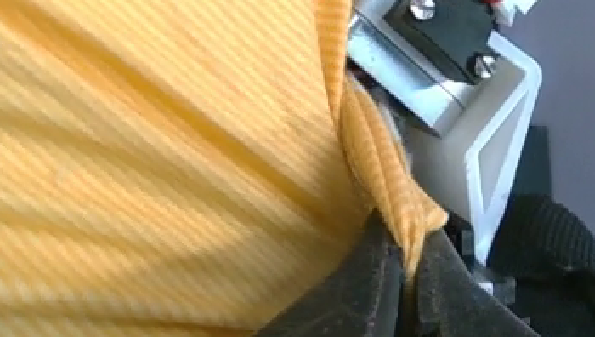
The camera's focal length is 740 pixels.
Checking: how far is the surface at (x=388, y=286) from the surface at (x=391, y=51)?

I'd say 3.0 in.

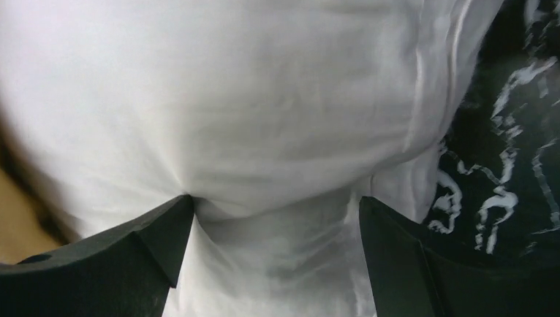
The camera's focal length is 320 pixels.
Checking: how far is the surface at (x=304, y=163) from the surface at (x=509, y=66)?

I'd say 6.3 in.

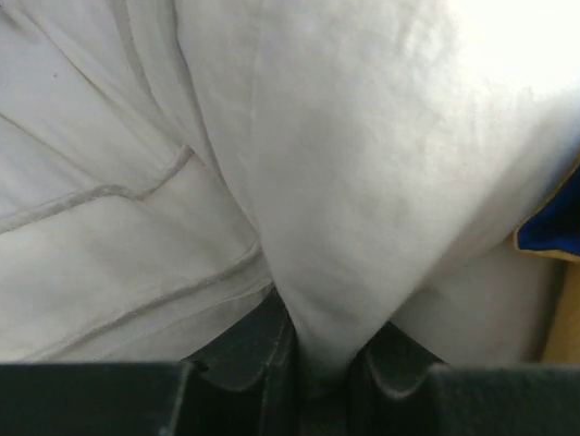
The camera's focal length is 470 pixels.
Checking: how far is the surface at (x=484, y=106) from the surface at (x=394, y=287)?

I'd say 1.4 in.

